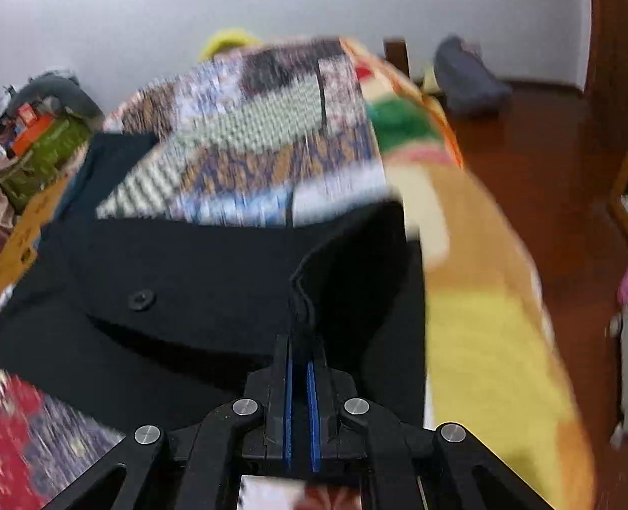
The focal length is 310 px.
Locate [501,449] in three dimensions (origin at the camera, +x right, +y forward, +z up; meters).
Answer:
(0.108, 0.125, -0.106)

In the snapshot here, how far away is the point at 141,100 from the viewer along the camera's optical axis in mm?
712

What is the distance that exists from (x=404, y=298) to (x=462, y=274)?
5.8 centimetres

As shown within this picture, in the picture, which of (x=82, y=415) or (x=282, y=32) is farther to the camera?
(x=282, y=32)

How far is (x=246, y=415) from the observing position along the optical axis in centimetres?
7.2

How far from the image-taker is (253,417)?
0.072 m

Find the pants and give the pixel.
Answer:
(202, 290)

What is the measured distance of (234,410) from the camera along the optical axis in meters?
0.073

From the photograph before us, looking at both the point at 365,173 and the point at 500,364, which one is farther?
the point at 365,173

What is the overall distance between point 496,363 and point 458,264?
82 millimetres

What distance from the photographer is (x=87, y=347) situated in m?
0.201

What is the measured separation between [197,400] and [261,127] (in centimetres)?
48.2

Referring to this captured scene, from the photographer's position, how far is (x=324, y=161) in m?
0.381

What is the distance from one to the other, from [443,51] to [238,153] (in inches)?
54.75

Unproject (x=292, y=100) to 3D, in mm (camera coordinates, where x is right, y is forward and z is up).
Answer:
(-37, 542, 295)

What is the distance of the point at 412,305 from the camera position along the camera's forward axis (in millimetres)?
194

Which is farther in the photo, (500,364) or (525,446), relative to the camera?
(500,364)

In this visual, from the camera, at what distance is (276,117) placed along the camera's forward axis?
53.1cm
